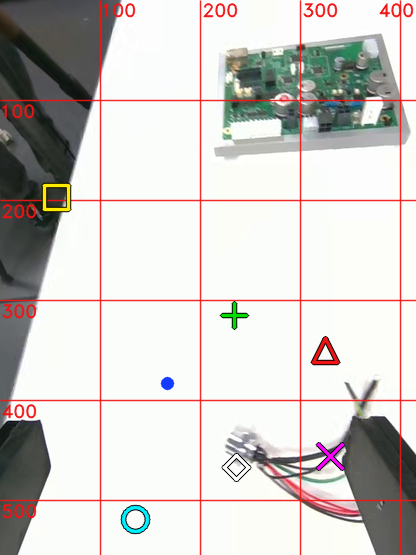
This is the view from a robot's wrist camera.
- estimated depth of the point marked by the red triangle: 40.5 cm
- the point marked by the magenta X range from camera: 35.4 cm
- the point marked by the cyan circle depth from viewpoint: 35.9 cm
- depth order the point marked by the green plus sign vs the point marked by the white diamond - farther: the point marked by the green plus sign
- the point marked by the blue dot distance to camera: 41.7 cm
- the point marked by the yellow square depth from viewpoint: 151.5 cm
